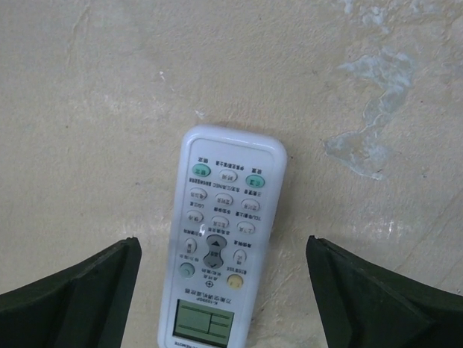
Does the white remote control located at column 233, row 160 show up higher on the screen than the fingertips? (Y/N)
Y
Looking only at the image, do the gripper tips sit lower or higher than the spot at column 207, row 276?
higher
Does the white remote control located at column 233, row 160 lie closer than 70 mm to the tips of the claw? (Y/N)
Y
